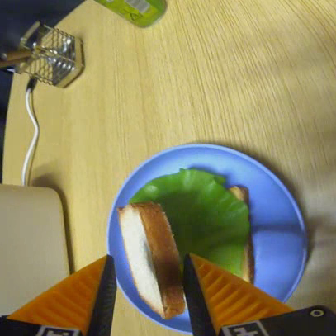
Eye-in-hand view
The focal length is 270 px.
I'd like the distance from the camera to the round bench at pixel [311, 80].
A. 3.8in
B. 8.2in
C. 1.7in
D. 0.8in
B.

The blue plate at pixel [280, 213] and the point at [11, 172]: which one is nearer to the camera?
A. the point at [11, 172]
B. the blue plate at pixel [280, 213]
B.

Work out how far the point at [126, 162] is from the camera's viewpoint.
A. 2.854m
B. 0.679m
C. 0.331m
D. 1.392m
C.

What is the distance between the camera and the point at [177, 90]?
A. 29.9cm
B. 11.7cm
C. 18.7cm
A.

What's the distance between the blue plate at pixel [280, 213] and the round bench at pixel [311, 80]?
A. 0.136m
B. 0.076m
A.

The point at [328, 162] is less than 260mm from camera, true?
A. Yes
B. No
A.

